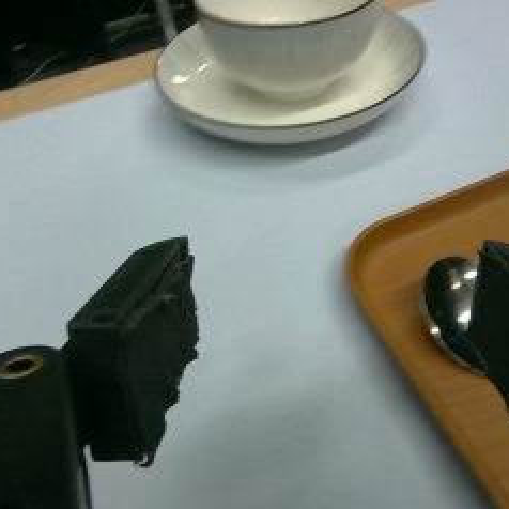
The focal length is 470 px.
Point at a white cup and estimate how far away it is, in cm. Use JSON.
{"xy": [285, 43], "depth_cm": 25.6}
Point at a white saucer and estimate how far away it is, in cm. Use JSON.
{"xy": [219, 105], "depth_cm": 31.4}
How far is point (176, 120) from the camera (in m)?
0.326
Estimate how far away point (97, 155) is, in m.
0.307
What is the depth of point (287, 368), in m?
0.196
